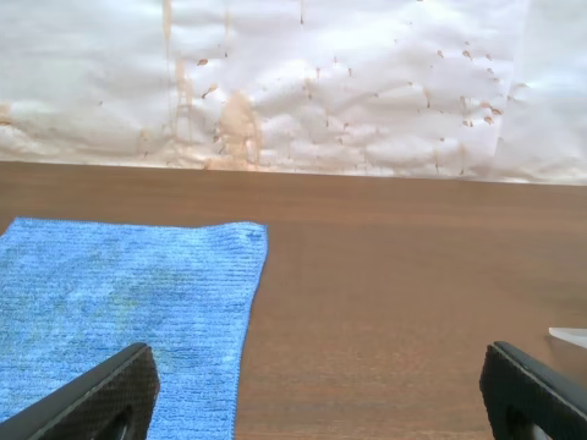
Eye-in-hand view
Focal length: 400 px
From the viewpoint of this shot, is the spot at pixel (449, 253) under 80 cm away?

yes

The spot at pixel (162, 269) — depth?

Maybe 40.3 cm.

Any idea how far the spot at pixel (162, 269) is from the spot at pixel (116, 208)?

Close to 16.2 cm.

